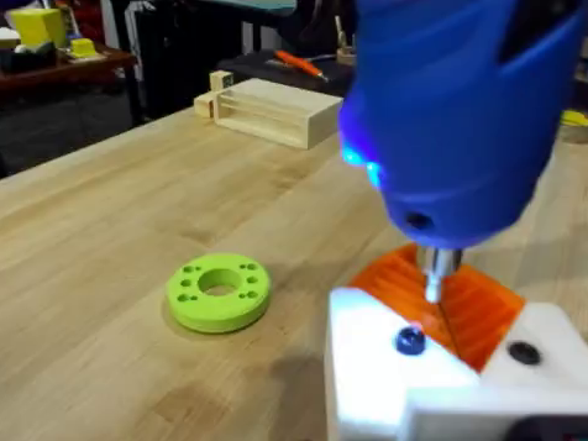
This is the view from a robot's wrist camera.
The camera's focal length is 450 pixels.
### Find which of point (168, 134) and the lime-green disc at (218, 292) lies farther from the camera.
(A) point (168, 134)
(B) the lime-green disc at (218, 292)
(A) point (168, 134)

### What's the range from the camera to point (534, 95)?
(A) 4.8 centimetres
(B) 9.8 centimetres
(C) 20.0 centimetres
(B) 9.8 centimetres

### Looking at this photo, would you say point (193, 337) is nearer to the camera than point (1, 148)?
(A) Yes
(B) No
(A) Yes

### From the camera's point of view, is point (531, 122) or point (222, 308) farther away?
(A) point (222, 308)
(B) point (531, 122)
(A) point (222, 308)

### Work out how far point (62, 103) is from the camera's viewpoint.
(A) 333.8 centimetres
(B) 224.9 centimetres
(A) 333.8 centimetres

